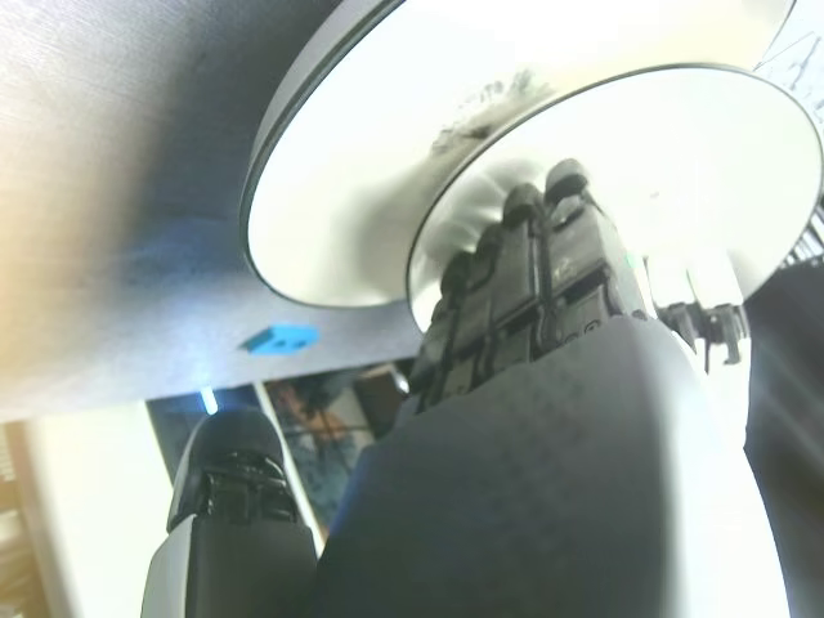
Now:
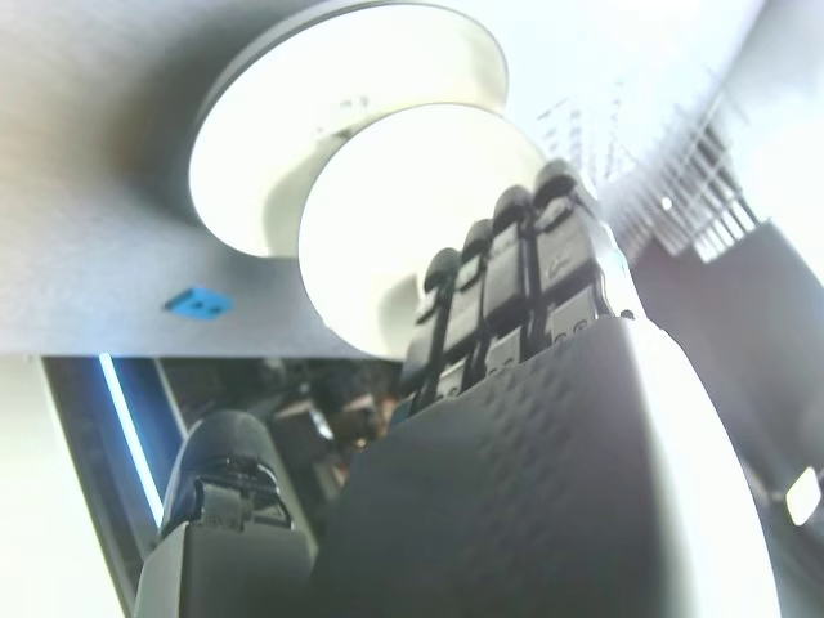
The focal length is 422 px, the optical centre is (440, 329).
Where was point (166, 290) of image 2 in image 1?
[240, 333]
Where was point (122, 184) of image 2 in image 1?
[159, 237]
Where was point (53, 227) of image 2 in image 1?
[75, 298]
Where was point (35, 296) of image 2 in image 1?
[80, 364]
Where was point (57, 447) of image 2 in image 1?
[149, 454]
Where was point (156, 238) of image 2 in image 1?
[219, 289]
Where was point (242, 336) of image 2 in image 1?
[330, 356]
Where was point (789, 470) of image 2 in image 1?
out of view
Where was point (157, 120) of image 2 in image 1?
[192, 144]
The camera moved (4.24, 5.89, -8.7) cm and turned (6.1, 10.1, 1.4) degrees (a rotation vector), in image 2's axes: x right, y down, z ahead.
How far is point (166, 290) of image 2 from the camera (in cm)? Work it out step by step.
In image 1: (240, 333)
Lens distortion: small
With the camera's turn undone = (240, 333) rotated by (-6.1, -10.1, -1.4) degrees = (138, 388)
Shift in y = 388 - 290 = 98 px
Pixels from centre = 388 - 329 = 59 px
Depth = (focal length * move down - pixels from centre * move ahead) / shift = (422 * 5.89 - 59 * (-8.7)) / 98 = (2485.58 - (-513.3)) / 98 = 2998.88 / 98 = 30.6 cm
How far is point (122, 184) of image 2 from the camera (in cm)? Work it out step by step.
In image 1: (159, 237)
Lens distortion: small
With the camera's turn undone = (159, 237) rotated by (-6.1, -10.1, -1.4) degrees = (41, 282)
Shift in y = 282 - 184 = 98 px
Pixels from centre = 282 - 329 = -47 px
Depth = (focal length * move down - pixels from centre * move ahead) / shift = (422 * 5.89 - (-47) * (-8.7)) / 98 = (2485.58 - 408.9) / 98 = 2076.68 / 98 = 21.2 cm
